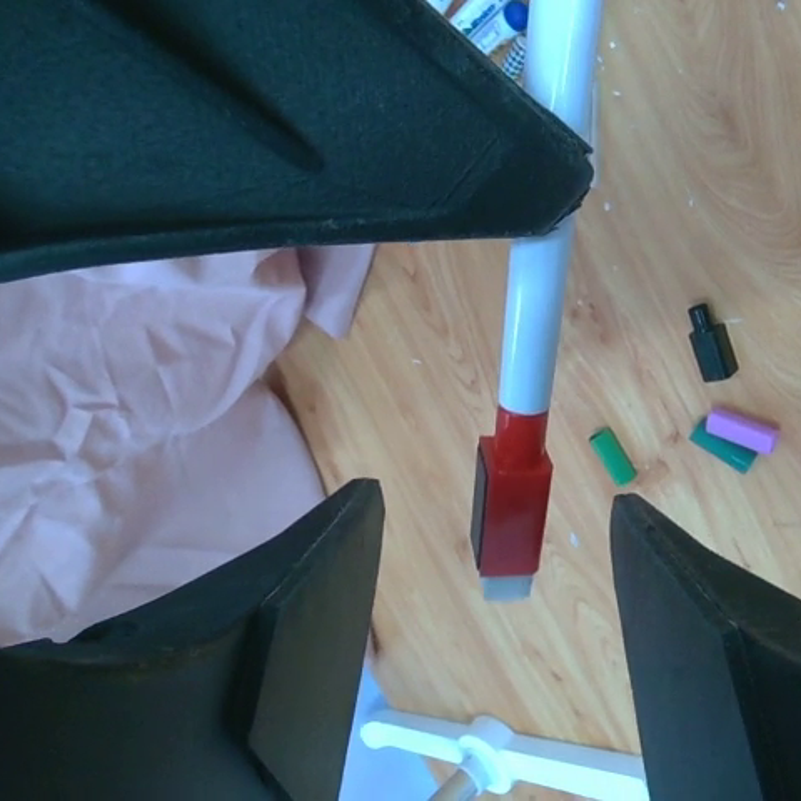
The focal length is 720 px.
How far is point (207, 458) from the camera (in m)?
0.528
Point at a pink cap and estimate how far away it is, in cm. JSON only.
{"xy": [731, 426], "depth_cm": 32.1}
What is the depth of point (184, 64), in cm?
8.3
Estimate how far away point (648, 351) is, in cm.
34.3
